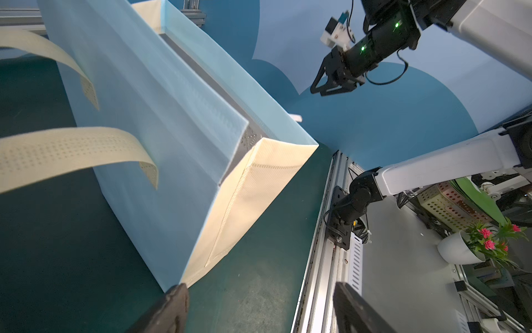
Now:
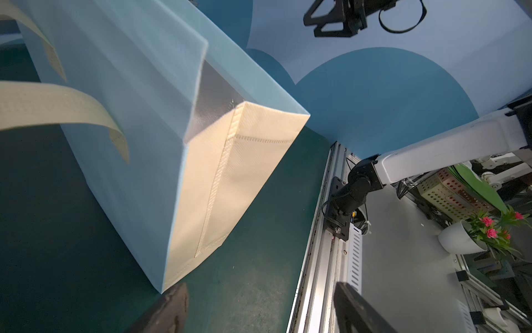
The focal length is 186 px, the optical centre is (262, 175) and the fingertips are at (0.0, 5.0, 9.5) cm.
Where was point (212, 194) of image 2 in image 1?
[226, 213]
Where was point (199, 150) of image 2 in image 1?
[225, 185]
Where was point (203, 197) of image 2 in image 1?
[220, 217]
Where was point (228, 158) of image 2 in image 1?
[244, 182]
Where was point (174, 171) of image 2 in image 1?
[205, 206]
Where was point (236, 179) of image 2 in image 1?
[248, 199]
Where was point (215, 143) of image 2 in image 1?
[237, 175]
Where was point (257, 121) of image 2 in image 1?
[272, 153]
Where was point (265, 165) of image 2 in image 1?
[275, 186]
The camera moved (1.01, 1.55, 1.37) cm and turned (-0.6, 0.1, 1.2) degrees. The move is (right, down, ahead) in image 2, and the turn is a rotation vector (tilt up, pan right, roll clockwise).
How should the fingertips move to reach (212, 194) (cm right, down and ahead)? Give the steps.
Match in image 1: (226, 213)
Lens distortion: small, but non-square pixels can throw off triangulation
Depth ≈ 14.3 cm
Right of the camera = (x - centre x) × depth / focal length = (212 - 262) × 14.3 / 186 = -3.8 cm
Down from the camera = (y - centre y) × depth / focal length = (194 - 175) × 14.3 / 186 = 1.5 cm
Offset = (right, down, depth) - fingertips = (-3.8, 1.5, 14.3) - (0.0, 5.0, 9.5) = (-3.8, -3.5, 4.8) cm
Between the fingers? no
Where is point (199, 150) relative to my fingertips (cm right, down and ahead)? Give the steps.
Match in image 1: (225, 185)
Lens distortion: small, but non-square pixels can throw off triangulation
Depth ≈ 9.5 cm
Right of the camera = (x - centre x) × depth / focal length = (199 - 262) × 9.5 / 186 = -3.2 cm
Down from the camera = (y - centre y) × depth / focal length = (150 - 175) × 9.5 / 186 = -1.3 cm
Offset = (right, down, depth) - fingertips = (-3.2, -1.3, 9.5) - (0.0, 5.0, 9.5) = (-3.2, -6.3, 0.0) cm
Between the fingers? no
